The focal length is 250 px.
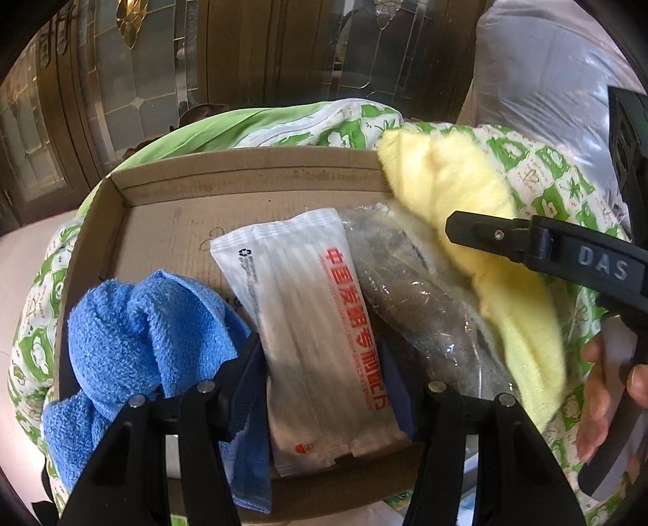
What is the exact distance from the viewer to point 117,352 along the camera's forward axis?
0.071m

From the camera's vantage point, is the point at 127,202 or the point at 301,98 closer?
the point at 127,202

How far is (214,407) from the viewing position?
62 mm

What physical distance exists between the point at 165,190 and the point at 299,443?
0.608ft

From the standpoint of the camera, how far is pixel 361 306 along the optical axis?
104mm

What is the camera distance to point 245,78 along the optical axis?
59.5 centimetres

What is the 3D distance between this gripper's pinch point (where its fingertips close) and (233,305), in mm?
53

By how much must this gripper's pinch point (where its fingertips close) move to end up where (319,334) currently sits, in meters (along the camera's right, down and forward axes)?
(0.000, -0.010, -0.033)

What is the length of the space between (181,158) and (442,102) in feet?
3.347

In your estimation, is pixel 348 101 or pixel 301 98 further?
pixel 301 98

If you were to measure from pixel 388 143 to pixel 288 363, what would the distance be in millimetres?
164

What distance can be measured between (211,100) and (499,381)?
3.150ft

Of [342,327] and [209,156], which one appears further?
[209,156]

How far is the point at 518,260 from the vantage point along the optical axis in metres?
0.085

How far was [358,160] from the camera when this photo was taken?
0.170 metres

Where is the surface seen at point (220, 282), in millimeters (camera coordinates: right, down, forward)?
(-60, 5, 141)

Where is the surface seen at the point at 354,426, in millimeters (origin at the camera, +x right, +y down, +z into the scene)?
(15, 69, 97)

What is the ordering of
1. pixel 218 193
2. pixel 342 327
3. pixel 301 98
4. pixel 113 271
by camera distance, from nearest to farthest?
pixel 342 327
pixel 113 271
pixel 218 193
pixel 301 98

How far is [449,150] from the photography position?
137mm

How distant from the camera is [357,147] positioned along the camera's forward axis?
18.1cm

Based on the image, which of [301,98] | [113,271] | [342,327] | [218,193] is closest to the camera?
[342,327]

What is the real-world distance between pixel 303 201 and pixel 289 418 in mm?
142

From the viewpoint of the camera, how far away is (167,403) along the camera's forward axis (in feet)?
0.202

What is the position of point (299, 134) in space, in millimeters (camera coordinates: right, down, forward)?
(-17, -108, 173)

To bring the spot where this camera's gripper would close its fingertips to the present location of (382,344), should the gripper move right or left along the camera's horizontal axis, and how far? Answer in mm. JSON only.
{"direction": "right", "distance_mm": 27}

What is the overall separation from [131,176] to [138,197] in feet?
0.067

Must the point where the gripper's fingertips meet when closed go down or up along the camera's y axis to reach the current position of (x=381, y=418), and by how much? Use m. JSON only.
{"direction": "down", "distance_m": 0.034}
